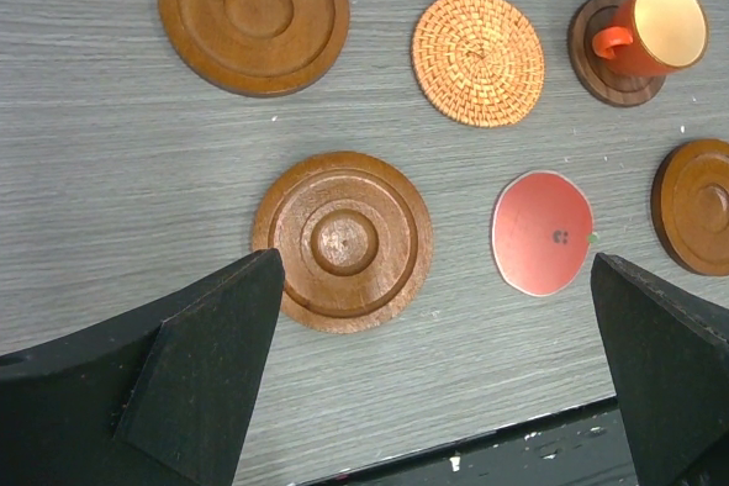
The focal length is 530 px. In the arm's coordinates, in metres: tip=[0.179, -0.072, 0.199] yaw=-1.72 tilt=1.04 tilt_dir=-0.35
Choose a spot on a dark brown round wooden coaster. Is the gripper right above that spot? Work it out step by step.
Dark brown round wooden coaster: at (254, 5)
Where the gripper would land: (339, 263)
Gap right in the picture ≈ -0.056 m
Gap up in the picture ≈ 0.155 m
Picture right, in the arm's axes = (cos(yaw), sin(yaw)) = (cos(-1.72), sin(-1.72)) = (-0.149, -0.989)
Picture up, in the arm's axes = (-sin(yaw), cos(yaw)) = (0.989, -0.149)
Move = gap right × picture right + gap up × picture up = -0.056 × (-0.149, -0.989) + 0.155 × (0.989, -0.149) = (0.162, 0.032) m
New position = tip + move = (0.179, -0.072) + (0.162, 0.032) = (0.341, -0.040) m
Distance to move = √(0.162² + 0.032²) = 0.165 m
Lined up (within 0.02 m)? 0.165 ≥ 0.02, so no
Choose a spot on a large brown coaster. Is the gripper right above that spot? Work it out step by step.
Large brown coaster: at (708, 190)
Where the gripper would land: (339, 263)
Gap right in the picture ≈ 0.289 m
Gap up in the picture ≈ 0.059 m
Picture right, in the arm's axes = (cos(yaw), sin(yaw)) = (cos(-1.72), sin(-1.72)) = (-0.149, -0.989)
Picture up, in the arm's axes = (-sin(yaw), cos(yaw)) = (0.989, -0.149)
Move = gap right × picture right + gap up × picture up = 0.289 × (-0.149, -0.989) + 0.059 × (0.989, -0.149) = (0.015, -0.295) m
New position = tip + move = (0.179, -0.072) + (0.015, -0.295) = (0.194, -0.367) m
Distance to move = √(0.015² + (-0.295)²) = 0.295 m
Lined up (within 0.02 m)? 0.295 ≥ 0.02, so no
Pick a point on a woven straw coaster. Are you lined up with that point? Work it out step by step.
Woven straw coaster: at (476, 42)
Where the gripper would land: (339, 263)
Gap right in the picture ≈ 0.090 m
Gap up in the picture ≈ 0.153 m
Picture right, in the arm's axes = (cos(yaw), sin(yaw)) = (cos(-1.72), sin(-1.72)) = (-0.149, -0.989)
Picture up, in the arm's axes = (-sin(yaw), cos(yaw)) = (0.989, -0.149)
Move = gap right × picture right + gap up × picture up = 0.090 × (-0.149, -0.989) + 0.153 × (0.989, -0.149) = (0.138, -0.112) m
New position = tip + move = (0.179, -0.072) + (0.138, -0.112) = (0.317, -0.184) m
Distance to move = √(0.138² + (-0.112)²) = 0.178 m
Lined up (within 0.02 m)? 0.178 ≥ 0.02, so no
